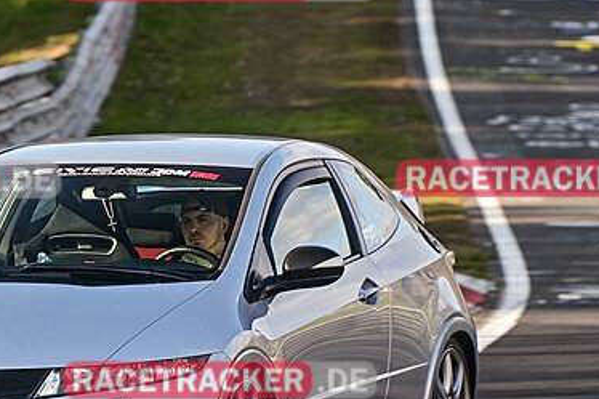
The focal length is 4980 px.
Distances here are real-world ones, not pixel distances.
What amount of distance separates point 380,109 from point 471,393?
3211 centimetres

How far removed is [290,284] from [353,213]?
6.40ft

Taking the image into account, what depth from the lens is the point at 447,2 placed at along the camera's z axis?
67362 mm

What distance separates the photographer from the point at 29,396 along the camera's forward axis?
17719mm

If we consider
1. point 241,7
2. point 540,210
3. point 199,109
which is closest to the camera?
point 540,210

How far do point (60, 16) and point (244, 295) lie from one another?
4061 centimetres

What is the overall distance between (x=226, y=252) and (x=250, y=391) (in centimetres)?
98

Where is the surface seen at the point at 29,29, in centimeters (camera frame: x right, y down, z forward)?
(-318, -200, 5878)

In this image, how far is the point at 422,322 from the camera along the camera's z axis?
21821 mm

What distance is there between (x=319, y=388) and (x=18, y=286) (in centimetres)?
165

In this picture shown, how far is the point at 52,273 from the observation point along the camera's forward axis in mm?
19283

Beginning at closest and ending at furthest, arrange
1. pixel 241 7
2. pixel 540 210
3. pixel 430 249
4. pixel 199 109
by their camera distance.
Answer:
pixel 430 249 < pixel 540 210 < pixel 199 109 < pixel 241 7

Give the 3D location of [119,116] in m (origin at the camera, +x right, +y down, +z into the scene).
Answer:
(-1.92, -0.89, 53.23)

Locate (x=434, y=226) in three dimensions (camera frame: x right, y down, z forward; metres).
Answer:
(1.17, 0.24, 43.12)

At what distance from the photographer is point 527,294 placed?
120ft

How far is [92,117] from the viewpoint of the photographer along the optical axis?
51852mm

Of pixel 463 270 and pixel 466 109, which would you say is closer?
pixel 463 270

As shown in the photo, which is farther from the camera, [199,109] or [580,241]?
[199,109]

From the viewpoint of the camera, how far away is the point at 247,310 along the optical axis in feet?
62.6

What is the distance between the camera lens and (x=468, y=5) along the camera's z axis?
67.3 metres

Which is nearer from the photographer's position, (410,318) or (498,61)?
(410,318)

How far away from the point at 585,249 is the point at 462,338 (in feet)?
60.8

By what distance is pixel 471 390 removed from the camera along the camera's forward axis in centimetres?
2293
